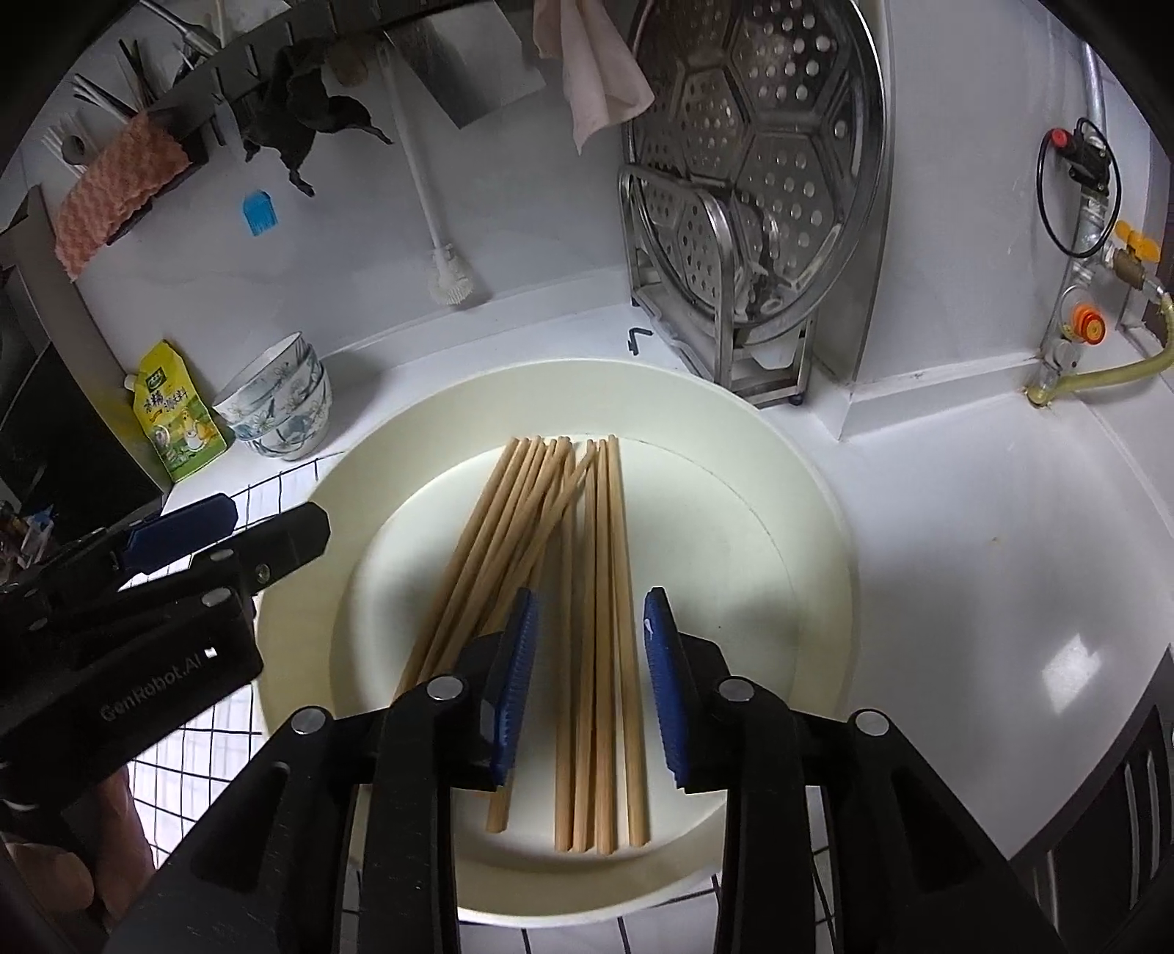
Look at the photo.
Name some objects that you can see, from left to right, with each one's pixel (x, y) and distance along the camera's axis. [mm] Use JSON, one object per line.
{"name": "patterned ceramic bowl", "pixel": [269, 390], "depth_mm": 314}
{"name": "patterned ceramic bowl", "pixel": [301, 432], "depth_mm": 358}
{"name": "white handled brush", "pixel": [450, 282], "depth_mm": 398}
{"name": "wooden chopstick", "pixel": [487, 581], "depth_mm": 237}
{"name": "wooden chopstick", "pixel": [497, 815], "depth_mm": 161}
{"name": "wooden chopstick", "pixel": [511, 457], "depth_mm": 297}
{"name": "wooden chopstick", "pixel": [565, 686], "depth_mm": 198}
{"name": "wooden chopstick", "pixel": [582, 831], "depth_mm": 152}
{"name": "wooden chopstick", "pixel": [631, 703], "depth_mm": 189}
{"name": "metal rack stand", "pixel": [711, 346], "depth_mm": 331}

